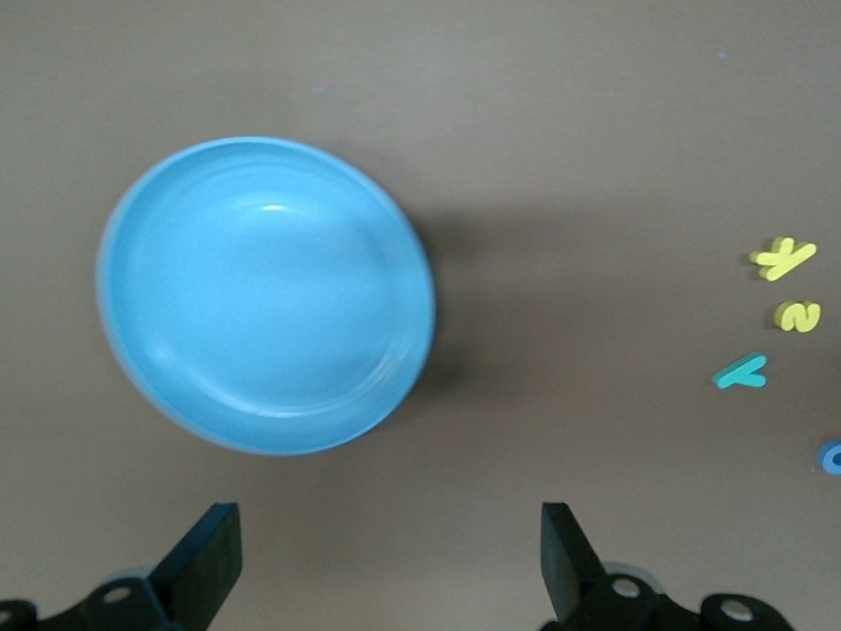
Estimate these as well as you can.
Q: How far in the gripper's pointing direction does the blue plate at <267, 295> lie beyond the fingertips, in cm?
A: 16.0 cm
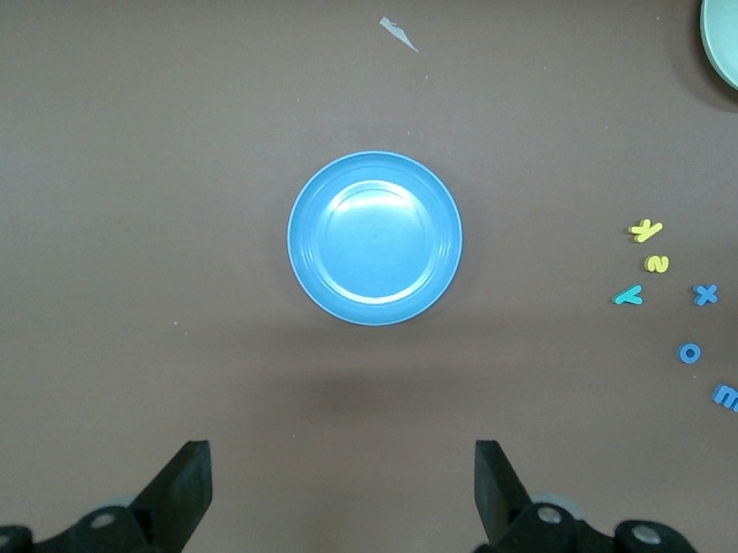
Q: How far in the gripper's pointing direction does the blue plate at <375, 224> lie beyond the fingertips, in cm?
A: 36.6 cm
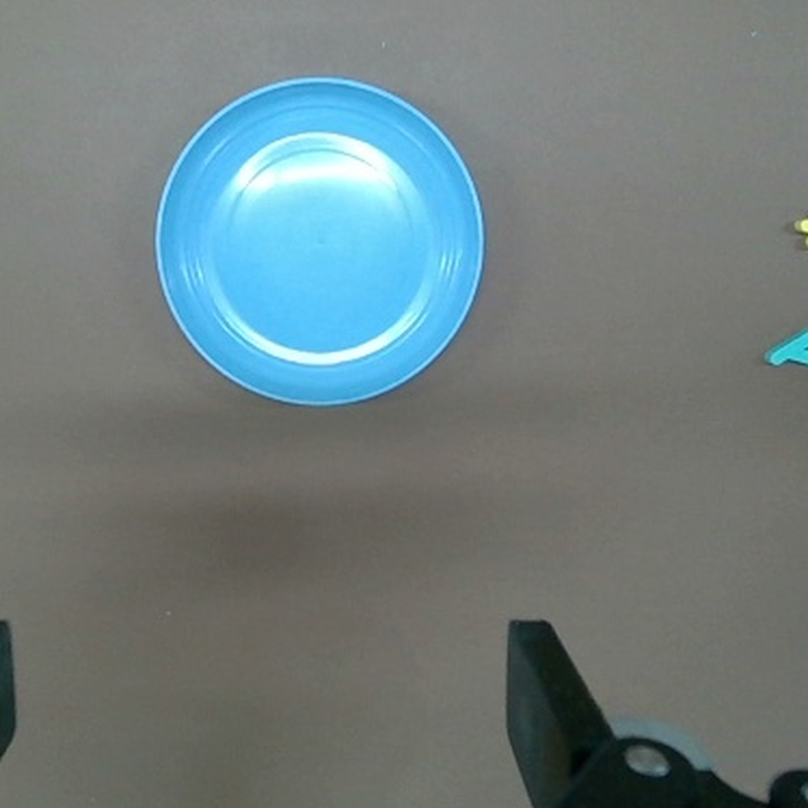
Q: How far in the gripper's pointing direction does the blue plate at <320, 214> lie beyond the fingertips, in cm?
A: 36.6 cm
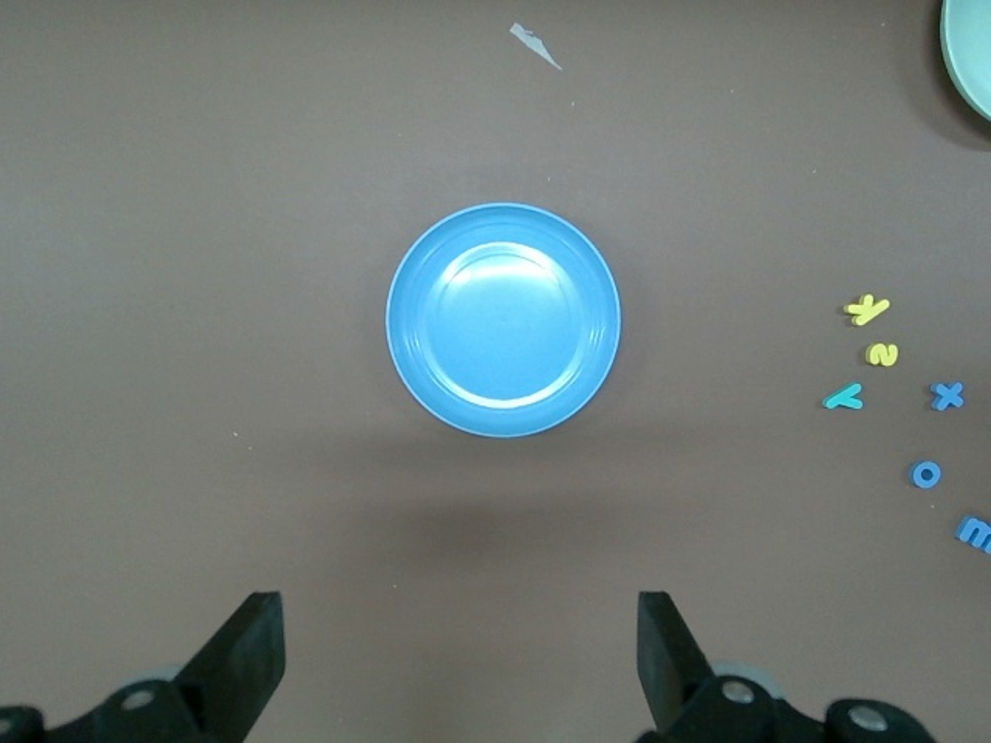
Q: How far in the gripper's pointing direction does the blue plate at <504, 301> lie beyond the fingertips, in cm?
A: 36.6 cm
